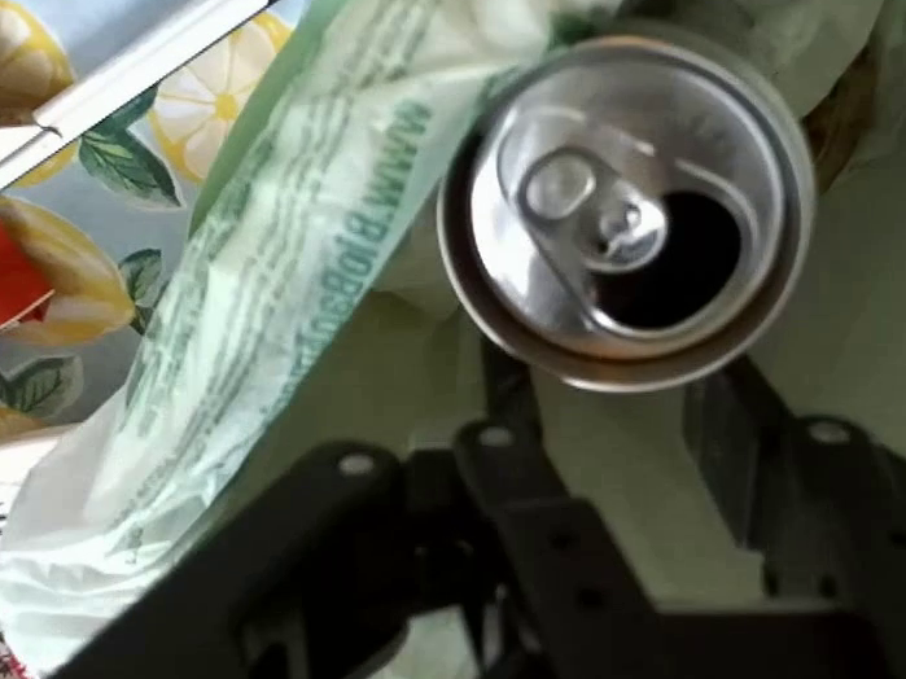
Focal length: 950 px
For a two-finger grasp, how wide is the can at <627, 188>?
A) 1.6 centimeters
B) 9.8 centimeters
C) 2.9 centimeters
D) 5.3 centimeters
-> D
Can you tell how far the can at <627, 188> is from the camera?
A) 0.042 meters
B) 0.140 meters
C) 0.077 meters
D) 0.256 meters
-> B
